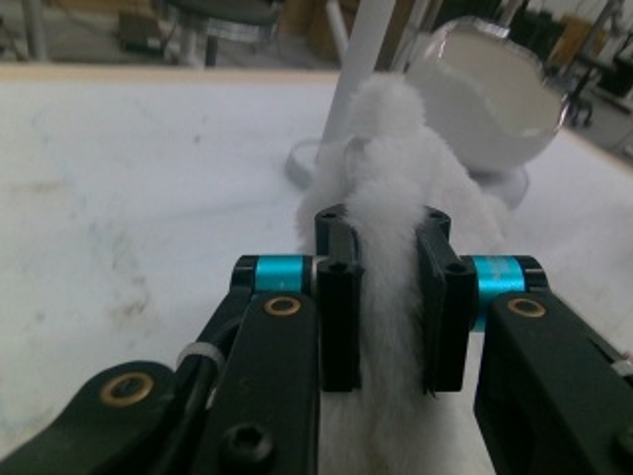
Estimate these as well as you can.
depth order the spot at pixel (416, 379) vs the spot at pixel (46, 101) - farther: the spot at pixel (46, 101)
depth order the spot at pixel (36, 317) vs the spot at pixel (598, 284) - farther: the spot at pixel (598, 284)
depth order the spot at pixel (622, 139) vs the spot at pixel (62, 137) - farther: the spot at pixel (622, 139)
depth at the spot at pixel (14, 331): 7 inches
